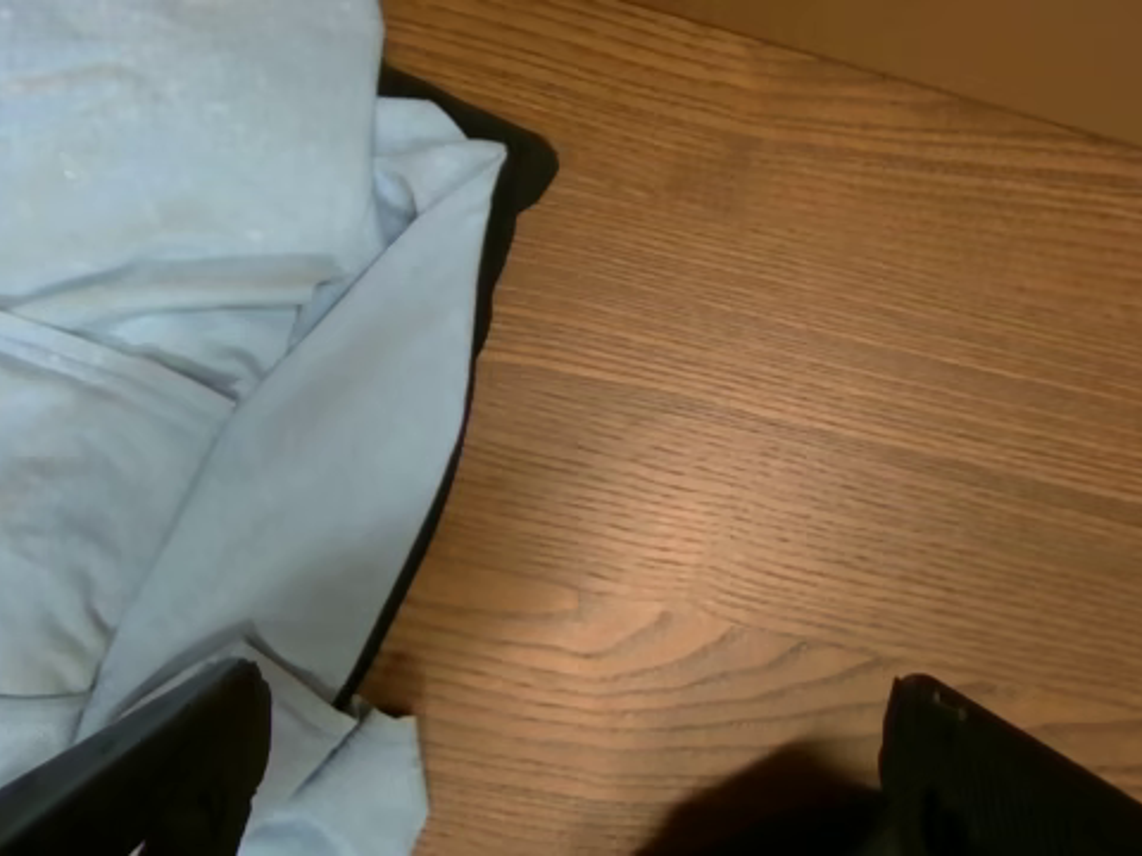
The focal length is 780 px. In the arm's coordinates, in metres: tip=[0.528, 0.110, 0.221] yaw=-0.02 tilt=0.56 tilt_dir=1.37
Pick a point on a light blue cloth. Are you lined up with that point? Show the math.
Light blue cloth: pixel (146, 345)
Going straight down, the gripper lands at: (517, 560)
Offset right in the picture ≈ -0.140 m
Offset up in the picture ≈ 0.079 m
Picture right, in the arm's axes = (cos(yaw), sin(yaw)) = (cos(-0.02), sin(-0.02)) = (1.000, -0.020)
Picture up, in the arm's axes = (-sin(yaw), cos(yaw)) = (0.020, 1.000)
Move = offset right · picture right + offset up · picture up = -0.140 · (1.000, -0.020) + 0.079 · (0.020, 1.000) = (-0.138, 0.082) m
Goal = tip + move = (0.528, 0.110) + (-0.138, 0.082) = (0.390, 0.192) m
Distance to move = √((-0.138)² + 0.082²) = 0.161 m
Lined up (within 0.02 m)? 0.161 ≥ 0.02, so no
